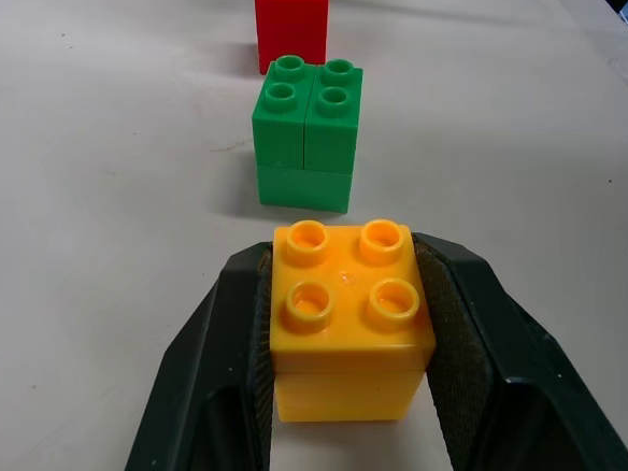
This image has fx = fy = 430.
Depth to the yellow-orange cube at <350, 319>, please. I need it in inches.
3.2 inches
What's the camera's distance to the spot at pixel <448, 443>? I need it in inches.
3.1 inches
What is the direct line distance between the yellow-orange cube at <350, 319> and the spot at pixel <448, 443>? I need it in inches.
1.1 inches
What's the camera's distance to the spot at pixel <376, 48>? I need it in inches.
8.6 inches
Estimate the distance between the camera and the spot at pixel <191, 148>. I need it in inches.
6.6 inches
